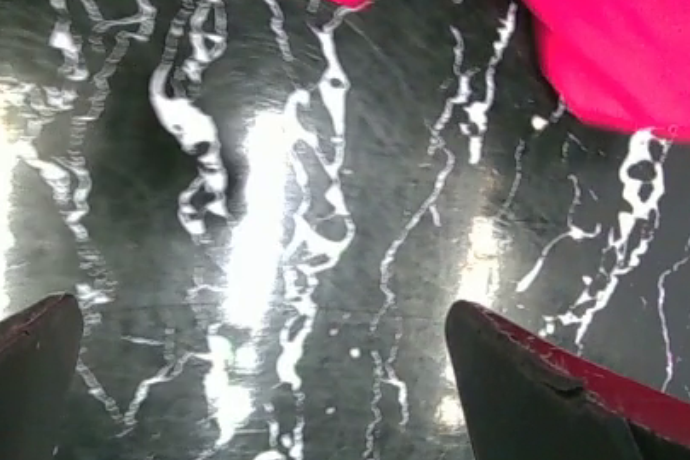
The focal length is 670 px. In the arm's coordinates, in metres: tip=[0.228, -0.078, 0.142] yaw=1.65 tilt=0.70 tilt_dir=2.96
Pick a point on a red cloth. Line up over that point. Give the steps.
Red cloth: at (646, 55)
Spot straight below the gripper: (199, 217)
Gap right in the image ~ 0.195 m
Gap up in the image ~ 0.069 m
Image right, in the arm's axes = (cos(yaw), sin(yaw)) = (cos(1.65), sin(1.65)) = (-0.079, 0.997)
Image up, in the arm's axes = (-sin(yaw), cos(yaw)) = (-0.997, -0.079)
Move = gap right * image right + gap up * image up = 0.195 * (-0.079, 0.997) + 0.069 * (-0.997, -0.079) = (-0.084, 0.189) m
Target = tip + move = (0.228, -0.078) + (-0.084, 0.189) = (0.144, 0.111) m
Length of the move = sqrt((-0.084)**2 + 0.189**2) = 0.207 m
Lined up to begin with (within 0.02 m)? 0.207 >= 0.02, so no
